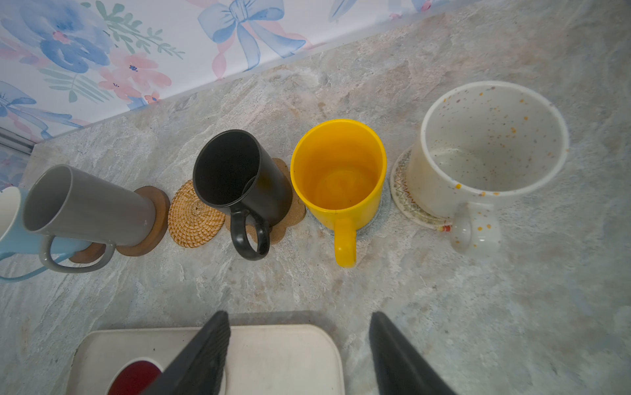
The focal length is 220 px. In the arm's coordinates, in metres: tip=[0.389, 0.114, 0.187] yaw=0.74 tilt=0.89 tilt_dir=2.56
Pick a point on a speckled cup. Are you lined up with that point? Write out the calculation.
Speckled cup: at (491, 154)
Spot straight below the gripper: (341, 305)
Offset right in the image ≈ 0.163 m
Offset up in the image ≈ 0.131 m
Image right, in the arm's axes = (cos(yaw), sin(yaw)) = (cos(0.74), sin(0.74)) = (0.738, 0.674)
Image up, in the arm's axes = (-sin(yaw), cos(yaw)) = (-0.674, 0.738)
Move = offset right · image right + offset up · image up = 0.163 · (0.738, 0.674) + 0.131 · (-0.674, 0.738) = (0.032, 0.207) m
Target = tip + move = (0.389, 0.114) + (0.032, 0.207) = (0.421, 0.321) m
Distance to move = √(0.032² + 0.207²) = 0.209 m
Lined up (within 0.02 m)? 0.209 ≥ 0.02, so no
